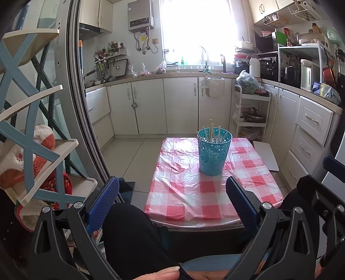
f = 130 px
Q: Work out how far the turquoise perforated holder located at (213,154) is from the checked tablecloth located at (183,194).
A: 0.172m
Q: From the image, estimate how long the turquoise perforated holder located at (213,154) really is.
A: 0.196m
